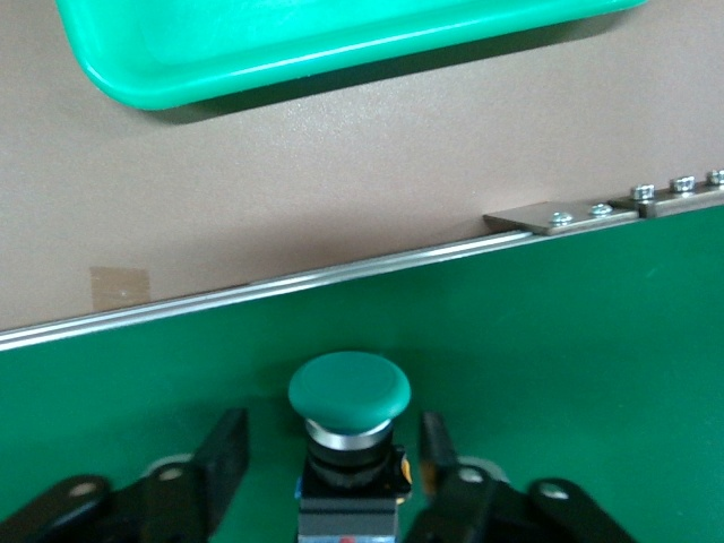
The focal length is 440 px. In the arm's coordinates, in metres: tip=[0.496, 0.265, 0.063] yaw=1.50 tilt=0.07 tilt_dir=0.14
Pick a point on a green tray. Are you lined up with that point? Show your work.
Green tray: pixel (154, 53)
Going straight down, the gripper lands at: (336, 432)
Offset right in the image ≈ -0.080 m
Offset up in the image ≈ 0.151 m
Image right, in the arm's axes = (cos(yaw), sin(yaw)) = (cos(1.50), sin(1.50)) = (0.071, 0.997)
Image up, in the arm's axes = (-sin(yaw), cos(yaw)) = (-0.997, 0.071)
Move = offset right * image right + offset up * image up = -0.080 * (0.071, 0.997) + 0.151 * (-0.997, 0.071) = (-0.156, -0.069) m
Goal = tip + move = (0.496, 0.265) + (-0.156, -0.069) = (0.340, 0.196) m
Length of the move = sqrt((-0.156)^2 + (-0.069)^2) = 0.171 m
Lined up (within 0.02 m)? 0.171 >= 0.02, so no
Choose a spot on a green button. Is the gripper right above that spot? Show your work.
Green button: pixel (351, 390)
Going straight down, the gripper lands at: (336, 432)
Offset right in the image ≈ 0.006 m
Offset up in the image ≈ 0.028 m
Image right, in the arm's axes = (cos(yaw), sin(yaw)) = (cos(1.50), sin(1.50)) = (0.071, 0.997)
Image up, in the arm's axes = (-sin(yaw), cos(yaw)) = (-0.997, 0.071)
Move = offset right * image right + offset up * image up = 0.006 * (0.071, 0.997) + 0.028 * (-0.997, 0.071) = (-0.027, 0.008) m
Goal = tip + move = (0.496, 0.265) + (-0.027, 0.008) = (0.469, 0.273) m
Length of the move = sqrt((-0.027)^2 + 0.008^2) = 0.028 m
Lined up (within 0.02 m)? 0.028 >= 0.02, so no
